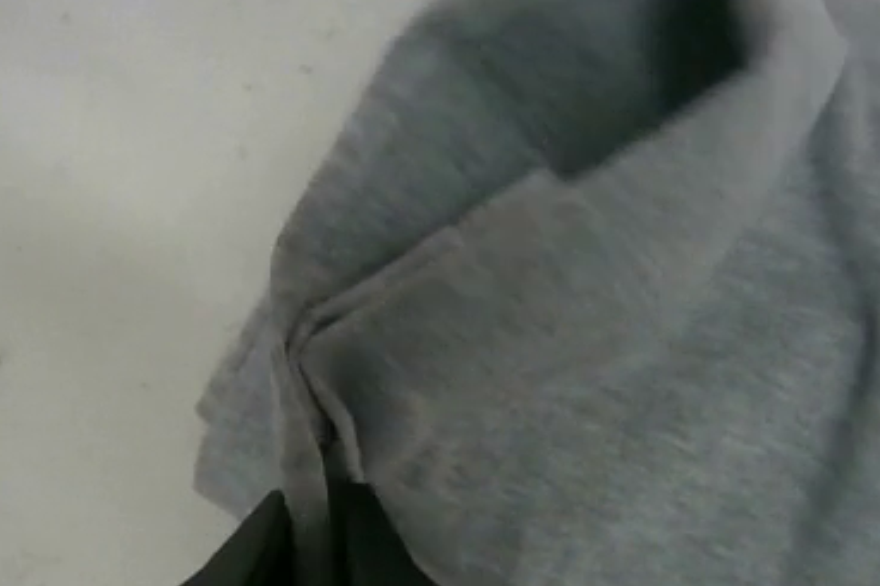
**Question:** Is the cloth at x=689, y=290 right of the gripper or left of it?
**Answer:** Right.

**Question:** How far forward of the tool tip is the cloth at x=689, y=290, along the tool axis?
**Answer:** 5.9 centimetres.

